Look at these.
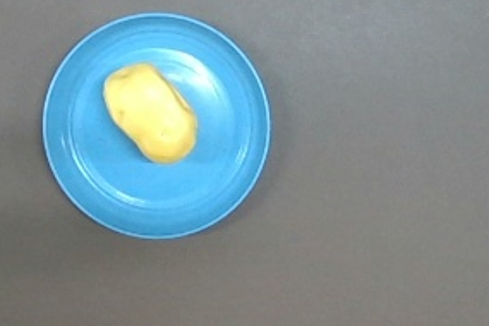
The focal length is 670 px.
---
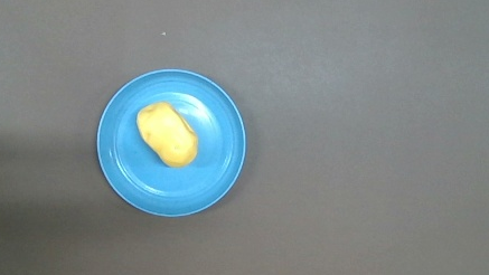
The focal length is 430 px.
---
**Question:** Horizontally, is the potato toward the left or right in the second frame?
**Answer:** left

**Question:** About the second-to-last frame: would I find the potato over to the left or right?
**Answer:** left

